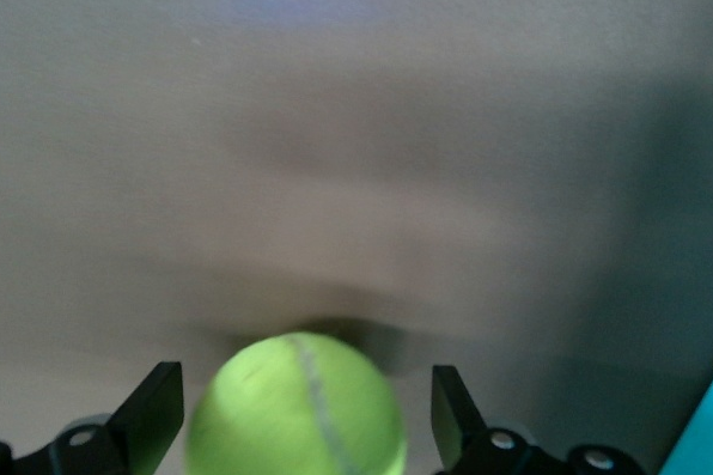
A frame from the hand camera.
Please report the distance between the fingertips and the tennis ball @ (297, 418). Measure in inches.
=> 1.7 inches
